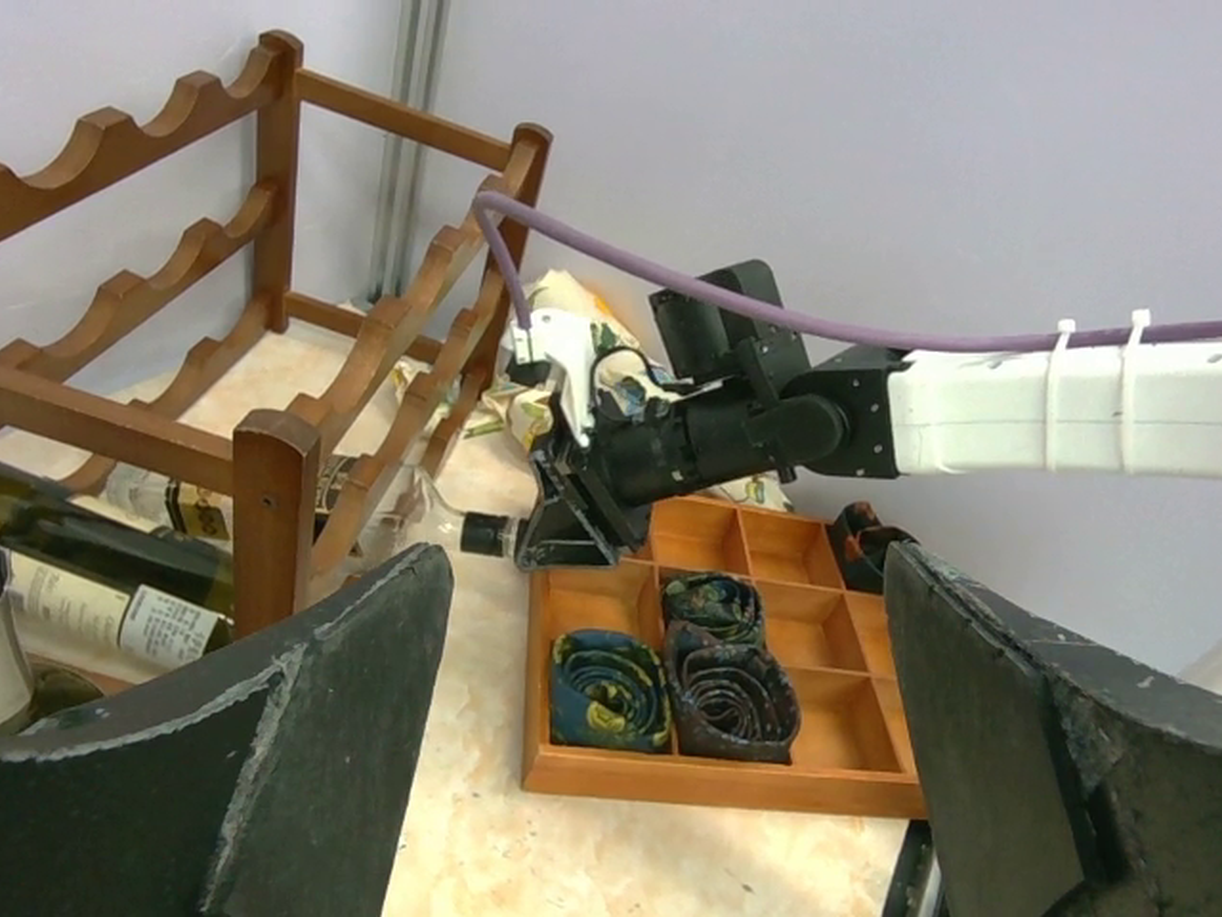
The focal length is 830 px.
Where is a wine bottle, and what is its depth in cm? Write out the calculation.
Location: (125, 583)
Edge pixels: (47, 626), (97, 500)
Size in the image = sqrt((97 - 47)^2 + (626 - 500)^2) = 136 px
Real size ≈ 7.5 cm
Depth = focal length * real size / size in the image = 830 * 7.5 / 136 = 45.8 cm
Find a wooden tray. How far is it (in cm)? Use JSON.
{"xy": [850, 772], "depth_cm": 55.2}
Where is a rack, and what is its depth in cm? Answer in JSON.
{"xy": [0, 390], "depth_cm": 32.0}
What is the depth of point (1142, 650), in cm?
72.6
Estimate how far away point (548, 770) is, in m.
0.51
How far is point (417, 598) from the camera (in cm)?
12.9
